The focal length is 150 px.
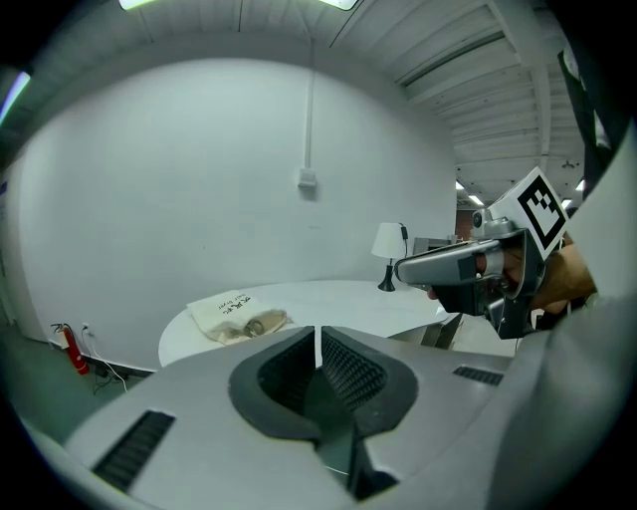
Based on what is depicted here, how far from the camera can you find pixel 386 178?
95.7cm

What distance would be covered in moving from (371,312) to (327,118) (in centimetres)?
109.0

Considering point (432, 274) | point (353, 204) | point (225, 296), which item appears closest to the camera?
point (432, 274)

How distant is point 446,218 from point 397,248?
4.480 ft

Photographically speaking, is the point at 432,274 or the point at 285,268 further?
the point at 285,268

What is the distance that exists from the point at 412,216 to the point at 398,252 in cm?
70.9

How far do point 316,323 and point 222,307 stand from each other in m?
0.323

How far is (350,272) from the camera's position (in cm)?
97.8

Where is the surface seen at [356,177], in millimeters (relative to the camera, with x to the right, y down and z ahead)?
(242, -490, 869)

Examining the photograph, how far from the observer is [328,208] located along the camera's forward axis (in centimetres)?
84.1

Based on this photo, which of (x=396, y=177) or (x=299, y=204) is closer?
(x=299, y=204)

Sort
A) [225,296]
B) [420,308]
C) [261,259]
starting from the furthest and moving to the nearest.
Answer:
[261,259] → [420,308] → [225,296]

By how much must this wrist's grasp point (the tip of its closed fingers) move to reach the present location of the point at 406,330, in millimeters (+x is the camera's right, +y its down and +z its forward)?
(294, 204, 329)

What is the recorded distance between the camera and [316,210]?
2.676ft

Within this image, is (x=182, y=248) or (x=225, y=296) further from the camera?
(x=182, y=248)

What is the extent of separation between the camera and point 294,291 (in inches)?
28.66

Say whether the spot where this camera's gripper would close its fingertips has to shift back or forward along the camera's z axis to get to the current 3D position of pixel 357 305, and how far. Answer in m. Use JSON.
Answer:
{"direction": "forward", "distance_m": 0.508}

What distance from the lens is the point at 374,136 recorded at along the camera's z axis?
860mm

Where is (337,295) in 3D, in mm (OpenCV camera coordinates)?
(94, 195, 710)

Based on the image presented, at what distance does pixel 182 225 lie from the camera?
571mm

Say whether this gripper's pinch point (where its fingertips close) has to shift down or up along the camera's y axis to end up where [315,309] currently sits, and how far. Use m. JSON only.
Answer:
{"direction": "down", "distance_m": 0.164}

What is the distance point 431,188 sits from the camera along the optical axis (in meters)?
1.182

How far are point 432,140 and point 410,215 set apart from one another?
0.965 m

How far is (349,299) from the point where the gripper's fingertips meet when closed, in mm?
599

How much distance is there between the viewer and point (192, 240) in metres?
0.603

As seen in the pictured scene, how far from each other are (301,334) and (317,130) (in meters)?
0.994

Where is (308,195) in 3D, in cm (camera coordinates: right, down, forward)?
(-5.7, -32.6, 78.3)
